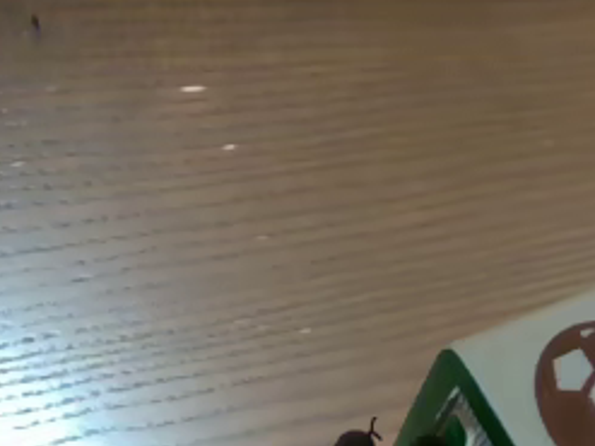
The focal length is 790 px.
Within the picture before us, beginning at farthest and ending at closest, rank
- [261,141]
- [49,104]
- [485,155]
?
[485,155], [261,141], [49,104]

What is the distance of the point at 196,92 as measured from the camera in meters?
0.201

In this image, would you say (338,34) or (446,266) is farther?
(446,266)

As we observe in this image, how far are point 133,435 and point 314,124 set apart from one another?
9.6 cm

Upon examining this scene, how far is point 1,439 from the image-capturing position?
0.203 m

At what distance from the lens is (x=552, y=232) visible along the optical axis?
257mm

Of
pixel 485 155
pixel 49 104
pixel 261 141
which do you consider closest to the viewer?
pixel 49 104

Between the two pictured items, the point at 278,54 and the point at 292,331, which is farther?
the point at 292,331

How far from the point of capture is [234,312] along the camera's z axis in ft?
0.719

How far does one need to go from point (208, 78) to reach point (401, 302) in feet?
0.296

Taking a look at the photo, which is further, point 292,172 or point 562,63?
point 562,63

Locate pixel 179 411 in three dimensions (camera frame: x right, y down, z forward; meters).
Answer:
(-0.031, 0.051, 0.220)

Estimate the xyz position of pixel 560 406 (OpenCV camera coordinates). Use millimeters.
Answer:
(28, 19, 81)

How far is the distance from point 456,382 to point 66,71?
13.5 centimetres

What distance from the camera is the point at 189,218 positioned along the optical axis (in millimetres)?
208

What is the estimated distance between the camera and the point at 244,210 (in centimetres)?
21.3

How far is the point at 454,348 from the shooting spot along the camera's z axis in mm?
85

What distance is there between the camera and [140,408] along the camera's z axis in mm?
215

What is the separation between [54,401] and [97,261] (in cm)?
3.7

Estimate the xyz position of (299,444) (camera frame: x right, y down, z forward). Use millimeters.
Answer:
(1, 66, 237)

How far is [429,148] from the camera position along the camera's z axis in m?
0.231

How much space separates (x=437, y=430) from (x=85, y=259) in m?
0.130

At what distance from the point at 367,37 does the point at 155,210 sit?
7.4 cm
